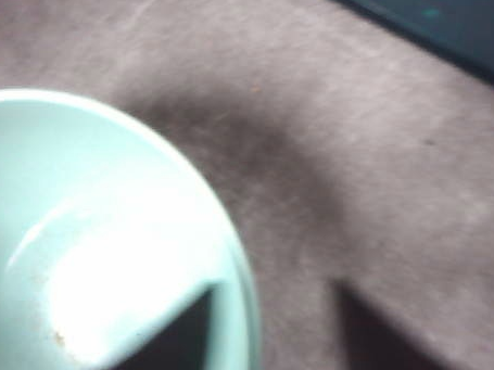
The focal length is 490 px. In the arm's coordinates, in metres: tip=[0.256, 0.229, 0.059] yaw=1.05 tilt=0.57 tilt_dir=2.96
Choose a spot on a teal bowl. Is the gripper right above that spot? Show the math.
Teal bowl: pixel (73, 232)
Going straight down, the gripper lands at: (298, 287)
Error right in the image: about -0.073 m
Error up in the image: about 0.016 m
Image right, in the arm's axes = (cos(yaw), sin(yaw)) = (cos(1.05), sin(1.05)) = (0.498, 0.867)
Image up, in the arm's axes = (-sin(yaw), cos(yaw)) = (-0.867, 0.498)
Move = error right * image right + error up * image up = -0.073 * (0.498, 0.867) + 0.016 * (-0.867, 0.498) = (-0.050, -0.055) m
Goal = tip + move = (0.256, 0.229) + (-0.050, -0.055) = (0.206, 0.174) m
Distance to move = sqrt((-0.050)^2 + (-0.055)^2) = 0.074 m
Lined up (within 0.02 m)? 0.074 >= 0.02, so no
